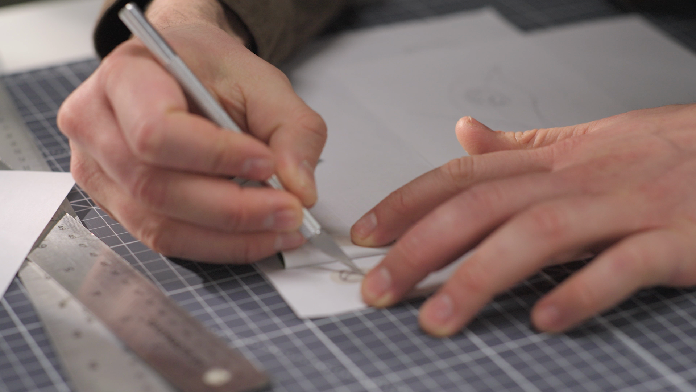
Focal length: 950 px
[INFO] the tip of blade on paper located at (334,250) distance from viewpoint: 38 cm
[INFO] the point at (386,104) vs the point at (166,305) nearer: the point at (166,305)
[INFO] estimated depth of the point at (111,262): 38 cm
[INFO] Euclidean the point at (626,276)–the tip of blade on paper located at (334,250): 11 cm
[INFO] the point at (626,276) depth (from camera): 35 cm
